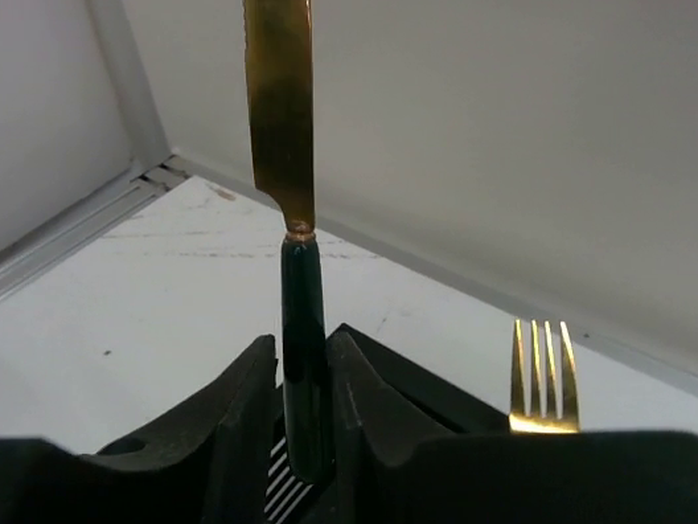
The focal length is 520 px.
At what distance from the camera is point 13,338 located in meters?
0.42

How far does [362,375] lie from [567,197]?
0.31m

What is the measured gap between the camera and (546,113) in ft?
1.13

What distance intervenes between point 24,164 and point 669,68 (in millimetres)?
596

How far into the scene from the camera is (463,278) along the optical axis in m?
0.46

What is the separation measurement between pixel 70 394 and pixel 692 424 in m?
0.43

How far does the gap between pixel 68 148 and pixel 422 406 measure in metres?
0.56

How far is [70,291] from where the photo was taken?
1.488 ft

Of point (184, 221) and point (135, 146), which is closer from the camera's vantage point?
point (184, 221)

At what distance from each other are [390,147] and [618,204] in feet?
0.58

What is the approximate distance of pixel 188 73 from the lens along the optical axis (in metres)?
0.54

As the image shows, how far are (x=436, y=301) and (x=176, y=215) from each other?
0.920 ft

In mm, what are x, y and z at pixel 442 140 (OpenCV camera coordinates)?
(70, -92, 404)

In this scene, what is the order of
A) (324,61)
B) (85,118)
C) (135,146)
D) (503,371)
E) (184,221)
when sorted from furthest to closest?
1. (135,146)
2. (85,118)
3. (184,221)
4. (324,61)
5. (503,371)

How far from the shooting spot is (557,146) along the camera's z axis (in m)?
0.35

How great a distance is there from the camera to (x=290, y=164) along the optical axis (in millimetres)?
121

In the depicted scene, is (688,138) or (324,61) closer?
(688,138)

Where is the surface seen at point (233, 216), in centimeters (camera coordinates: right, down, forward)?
(-11.7, -4.6, 52.6)

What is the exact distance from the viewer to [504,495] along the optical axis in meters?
0.03

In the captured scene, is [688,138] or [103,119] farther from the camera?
[103,119]

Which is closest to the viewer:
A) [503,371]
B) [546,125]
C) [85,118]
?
[546,125]

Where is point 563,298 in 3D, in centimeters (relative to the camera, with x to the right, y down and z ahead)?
(17.3, 3.0, 42.8)

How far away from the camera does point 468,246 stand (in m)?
0.46
